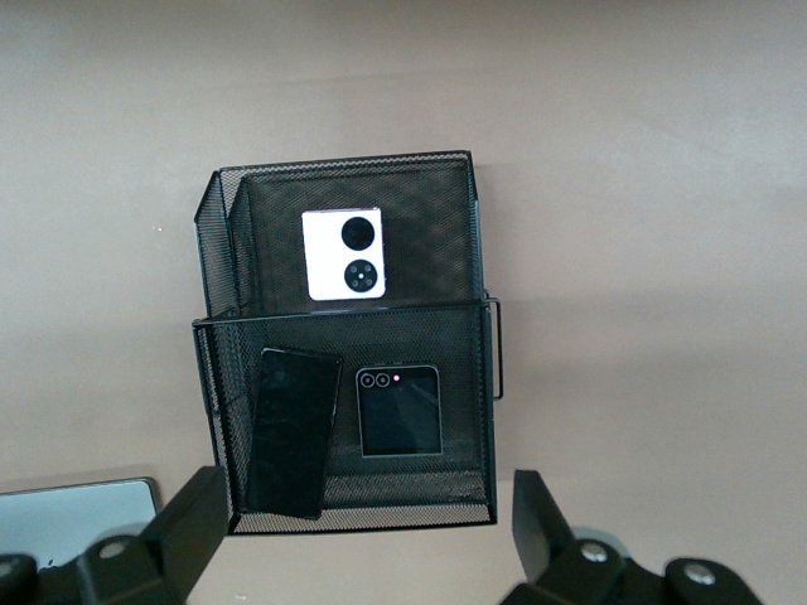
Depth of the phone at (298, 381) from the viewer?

43.1 cm

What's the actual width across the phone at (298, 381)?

6.9 cm

